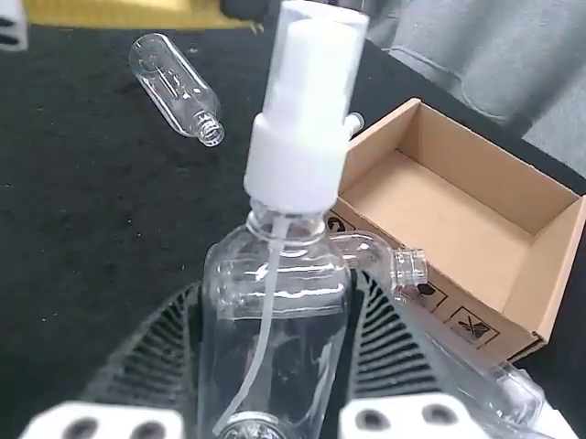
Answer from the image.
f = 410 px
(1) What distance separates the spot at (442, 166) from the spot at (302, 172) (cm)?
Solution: It comes to 27.5 cm.
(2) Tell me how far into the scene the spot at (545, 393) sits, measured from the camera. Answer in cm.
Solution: It's roughly 24.3 cm from the lens.
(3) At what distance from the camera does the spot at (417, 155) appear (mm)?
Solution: Around 349 mm.
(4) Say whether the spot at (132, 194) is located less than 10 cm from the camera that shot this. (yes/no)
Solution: no
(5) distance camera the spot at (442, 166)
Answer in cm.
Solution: Approximately 34.1 cm.
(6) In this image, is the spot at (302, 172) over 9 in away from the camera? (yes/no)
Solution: no
